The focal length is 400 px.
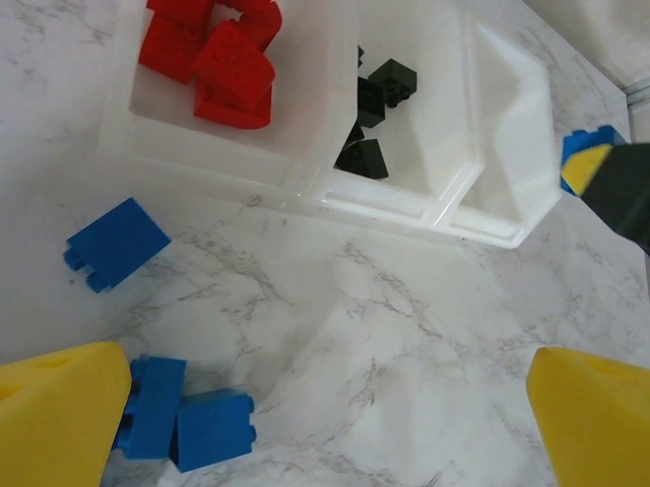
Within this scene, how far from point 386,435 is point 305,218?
0.582 ft

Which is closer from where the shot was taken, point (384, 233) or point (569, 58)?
point (384, 233)

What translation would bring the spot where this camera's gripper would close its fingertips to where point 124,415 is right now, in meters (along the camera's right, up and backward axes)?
(-0.100, -0.056, -0.100)

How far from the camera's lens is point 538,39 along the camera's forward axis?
1.865ft

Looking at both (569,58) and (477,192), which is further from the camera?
(569,58)

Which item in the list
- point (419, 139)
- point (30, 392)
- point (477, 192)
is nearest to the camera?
point (30, 392)

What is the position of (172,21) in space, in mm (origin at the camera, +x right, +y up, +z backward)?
(-95, 138, -247)

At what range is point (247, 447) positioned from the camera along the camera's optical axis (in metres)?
0.218

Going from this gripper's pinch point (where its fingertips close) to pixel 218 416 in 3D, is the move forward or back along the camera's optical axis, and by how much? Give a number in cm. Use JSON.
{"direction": "forward", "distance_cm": 11.8}

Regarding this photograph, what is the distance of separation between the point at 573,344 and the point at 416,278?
255 mm

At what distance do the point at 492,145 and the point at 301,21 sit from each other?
0.802 feet

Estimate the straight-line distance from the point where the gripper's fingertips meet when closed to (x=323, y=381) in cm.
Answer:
20.1

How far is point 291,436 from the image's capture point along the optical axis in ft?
0.865

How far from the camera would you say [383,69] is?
1.126ft

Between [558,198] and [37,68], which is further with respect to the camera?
[558,198]

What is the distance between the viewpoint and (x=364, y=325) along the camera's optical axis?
1.023 ft

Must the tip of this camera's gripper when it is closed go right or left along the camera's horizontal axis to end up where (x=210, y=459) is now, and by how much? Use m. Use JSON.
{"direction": "left", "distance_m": 0.060}

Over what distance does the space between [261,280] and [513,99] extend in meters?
0.319

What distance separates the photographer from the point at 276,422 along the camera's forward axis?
0.853 feet

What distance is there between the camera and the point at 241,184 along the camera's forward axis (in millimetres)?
246

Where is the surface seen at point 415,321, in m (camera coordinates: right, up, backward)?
(0.079, -0.068, -0.341)

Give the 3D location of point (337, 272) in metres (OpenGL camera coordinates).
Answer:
(0.011, -0.024, -0.308)

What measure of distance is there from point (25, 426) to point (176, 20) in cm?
25.3

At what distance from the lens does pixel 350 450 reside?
0.285 metres

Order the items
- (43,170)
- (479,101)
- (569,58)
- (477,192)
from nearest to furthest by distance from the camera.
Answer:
(43,170), (479,101), (477,192), (569,58)

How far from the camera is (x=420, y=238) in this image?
36.3 cm

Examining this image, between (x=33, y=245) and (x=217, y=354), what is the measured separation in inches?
4.68
